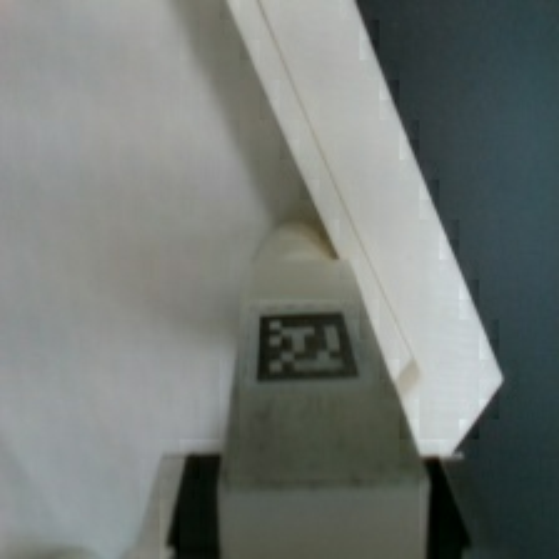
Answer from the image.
depth from camera for the spot at x=190, y=432
A) 6 inches
B) 3 inches
C) 13 inches
A)

depth from camera for the spot at x=405, y=298
A) 24 inches
B) 14 inches
C) 8 inches
D) 5 inches
D)

depth from camera for the spot at x=520, y=442
A) 2 inches
B) 4 inches
C) 1 inch
D) 7 inches
D)

depth from camera for the spot at x=235, y=36
A) 5 inches
B) 2 inches
C) 8 inches
D) 3 inches
A)

depth from camera for the spot at x=46, y=338
A) 9 inches
B) 6 inches
B)

depth from camera for the spot at x=275, y=88
A) 7 inches
B) 4 inches
C) 3 inches
B)

